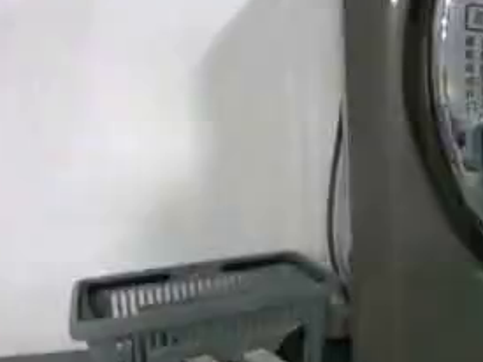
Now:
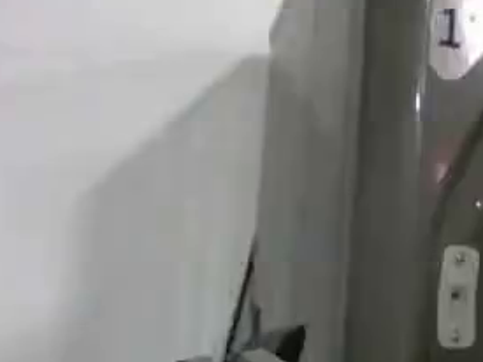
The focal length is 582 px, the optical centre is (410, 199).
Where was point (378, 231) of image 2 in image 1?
[363, 20]
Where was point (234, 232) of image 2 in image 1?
[326, 82]
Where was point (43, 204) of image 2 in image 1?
[171, 70]
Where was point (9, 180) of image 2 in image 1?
[144, 52]
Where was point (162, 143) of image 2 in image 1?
[255, 8]
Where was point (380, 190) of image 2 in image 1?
out of view
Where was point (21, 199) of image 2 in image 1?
[156, 67]
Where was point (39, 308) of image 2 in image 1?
[183, 153]
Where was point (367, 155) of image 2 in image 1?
out of view
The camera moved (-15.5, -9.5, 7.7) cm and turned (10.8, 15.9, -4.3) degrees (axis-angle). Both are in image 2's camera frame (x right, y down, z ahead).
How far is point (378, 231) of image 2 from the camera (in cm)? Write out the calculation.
In image 1: (363, 20)
Lens distortion: small
Without the rotation = (363, 20) rotated by (-10.8, -15.9, 4.3) degrees = (208, 119)
Disparity in x = 208 - 378 = -170 px
Pixels from centre = 208 - 410 = -202 px
Depth = (focal length * move right - pixels from centre * move ahead) / disparity = (582 * (-15.5) - (-202) * 7.7) / (-170) = (-9021 - (-1555.4)) / (-170) = -7465.6 / (-170) = 43.9 cm
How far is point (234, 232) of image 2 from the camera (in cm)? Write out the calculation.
In image 1: (326, 82)
Lens distortion: small
Without the rotation = (326, 82) rotated by (-10.8, -15.9, 4.3) degrees = (159, 176)
Disparity in x = 159 - 234 = -75 px
Pixels from centre = 159 - 410 = -251 px
Depth = (focal length * move right - pixels from centre * move ahead) / disparity = (582 * (-15.5) - (-251) * 7.7) / (-75) = (-9021 - (-1932.7)) / (-75) = -7088.3 / (-75) = 94.5 cm
